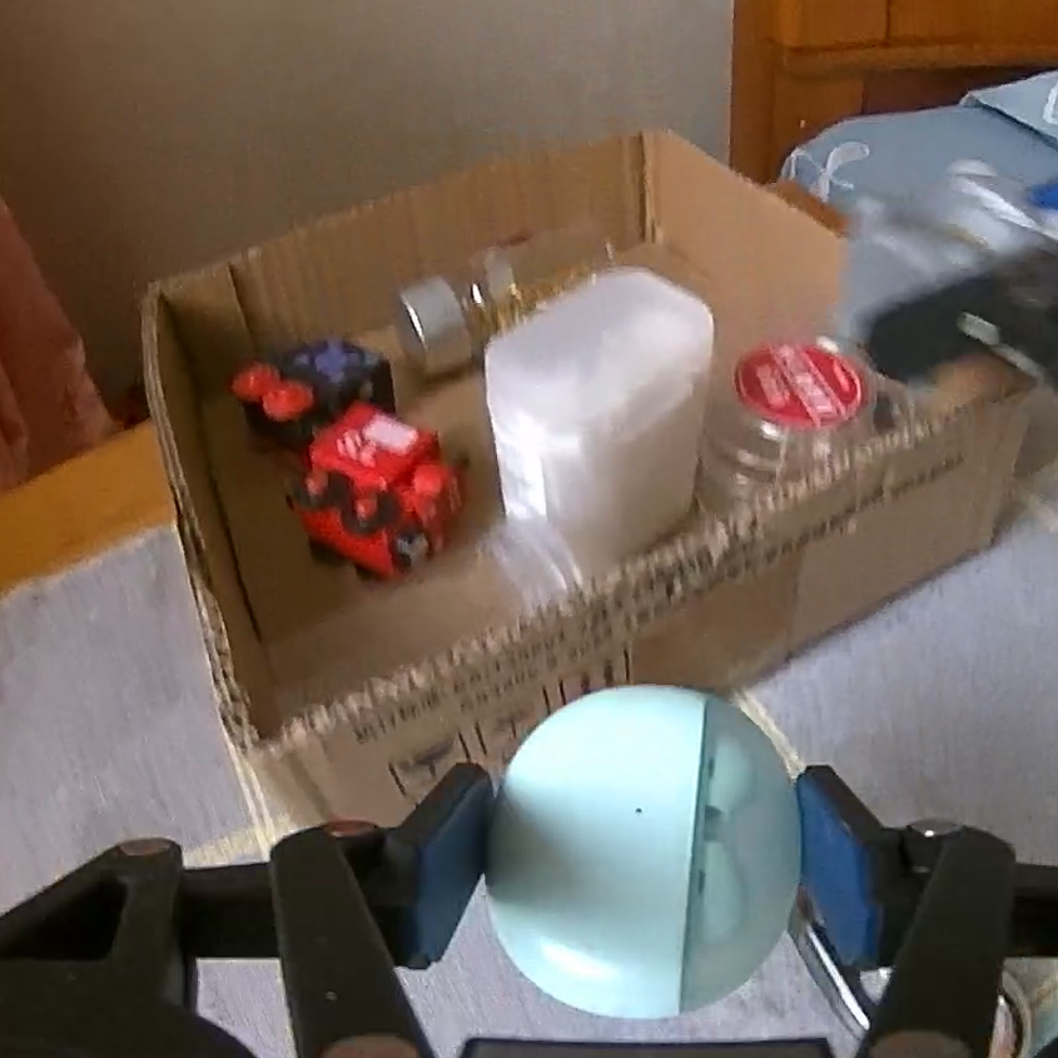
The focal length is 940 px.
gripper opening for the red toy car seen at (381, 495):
5.1 centimetres
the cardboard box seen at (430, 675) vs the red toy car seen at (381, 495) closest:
The cardboard box
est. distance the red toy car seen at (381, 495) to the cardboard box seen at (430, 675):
10.2 centimetres
